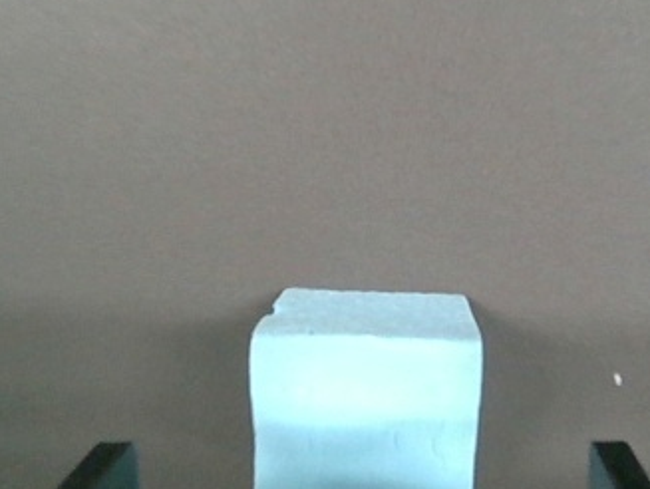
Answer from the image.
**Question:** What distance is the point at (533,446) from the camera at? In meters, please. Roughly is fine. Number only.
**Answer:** 0.26

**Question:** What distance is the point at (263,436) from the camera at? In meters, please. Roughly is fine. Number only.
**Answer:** 0.21

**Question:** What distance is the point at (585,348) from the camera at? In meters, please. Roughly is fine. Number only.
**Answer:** 0.25

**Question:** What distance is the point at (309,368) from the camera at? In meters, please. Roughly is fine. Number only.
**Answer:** 0.21

